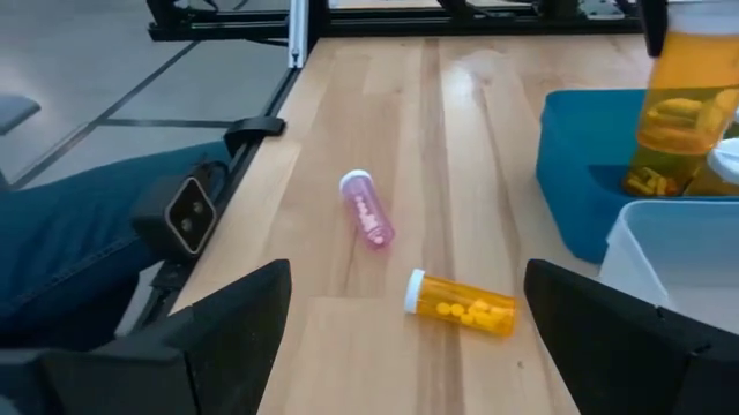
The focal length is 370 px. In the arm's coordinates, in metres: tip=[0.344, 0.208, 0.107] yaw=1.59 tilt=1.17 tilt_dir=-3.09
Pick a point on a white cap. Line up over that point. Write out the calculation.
White cap: pixel (417, 276)
Spot straight below the gripper: (411, 414)
Gap right in the image ≈ 0.009 m
Gap up in the image ≈ 0.069 m
Image right, in the arm's axes = (cos(yaw), sin(yaw)) = (cos(1.59), sin(1.59)) = (-0.019, 1.000)
Image up, in the arm's axes = (-sin(yaw), cos(yaw)) = (-1.000, -0.019)
Move = gap right · image right + gap up · image up = 0.009 · (-0.019, 1.000) + 0.069 · (-1.000, -0.019) = (-0.069, 0.008) m
Goal = tip + move = (0.344, 0.208) + (-0.069, 0.008) = (0.275, 0.216) m
Distance to move = √((-0.069)² + 0.008²) = 0.069 m
Already lined up (within 0.02 m)? 0.069 ≥ 0.02, so no
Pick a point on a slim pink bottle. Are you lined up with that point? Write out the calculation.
Slim pink bottle: pixel (355, 185)
Spot straight below the gripper: (411, 414)
Gap right in the image ≈ -0.031 m
Gap up in the image ≈ 0.157 m
Image right, in the arm's axes = (cos(yaw), sin(yaw)) = (cos(1.59), sin(1.59)) = (-0.019, 1.000)
Image up, in the arm's axes = (-sin(yaw), cos(yaw)) = (-1.000, -0.019)
Move = gap right · image right + gap up · image up = -0.031 · (-0.019, 1.000) + 0.157 · (-1.000, -0.019) = (-0.156, -0.034) m
Goal = tip + move = (0.344, 0.208) + (-0.156, -0.034) = (0.188, 0.174) m
Distance to move = √((-0.156)² + (-0.034)²) = 0.160 m
Lined up (within 0.02 m)? 0.160 ≥ 0.02, so no
